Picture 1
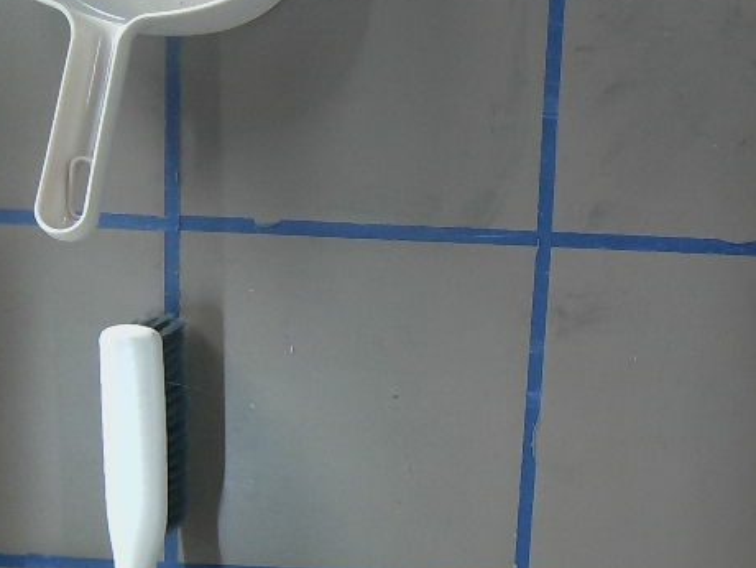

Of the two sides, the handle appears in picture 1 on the left.
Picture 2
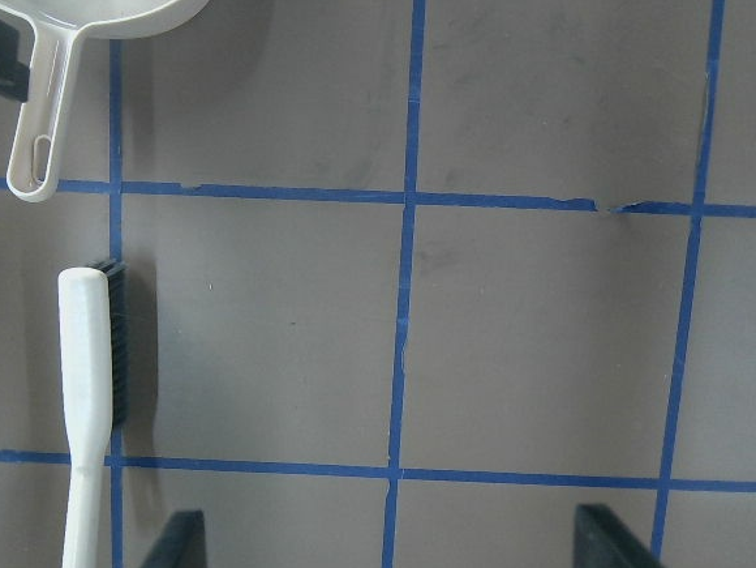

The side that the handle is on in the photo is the left.
